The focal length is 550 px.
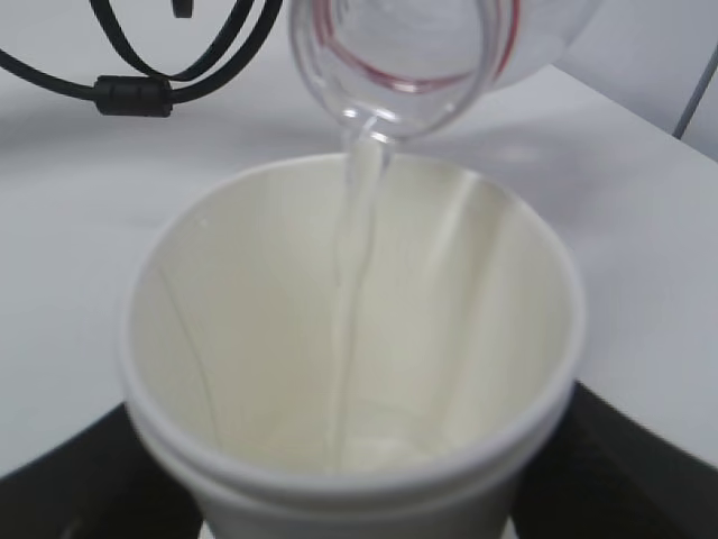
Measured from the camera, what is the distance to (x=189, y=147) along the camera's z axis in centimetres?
33.6

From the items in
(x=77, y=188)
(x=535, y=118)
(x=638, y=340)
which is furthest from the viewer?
(x=535, y=118)

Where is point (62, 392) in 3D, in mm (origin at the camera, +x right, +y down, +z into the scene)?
(-109, 52, 203)

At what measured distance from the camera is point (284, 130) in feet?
1.17

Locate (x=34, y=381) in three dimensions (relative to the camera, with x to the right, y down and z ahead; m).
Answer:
(-0.121, 0.049, 0.206)

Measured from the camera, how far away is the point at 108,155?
1.068 ft

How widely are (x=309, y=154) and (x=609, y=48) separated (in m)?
0.23

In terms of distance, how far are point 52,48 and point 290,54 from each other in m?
0.19

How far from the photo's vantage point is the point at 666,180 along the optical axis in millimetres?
322

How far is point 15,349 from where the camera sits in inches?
8.54

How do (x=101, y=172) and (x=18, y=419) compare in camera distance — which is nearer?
(x=18, y=419)

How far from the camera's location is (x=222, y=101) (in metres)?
0.38

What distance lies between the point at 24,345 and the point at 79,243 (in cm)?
6.2

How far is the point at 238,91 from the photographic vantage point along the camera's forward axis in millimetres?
395

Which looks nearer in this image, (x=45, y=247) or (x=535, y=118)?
(x=45, y=247)

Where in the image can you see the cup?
[349,338]

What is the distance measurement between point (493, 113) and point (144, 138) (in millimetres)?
229

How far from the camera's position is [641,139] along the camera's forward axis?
0.36 m
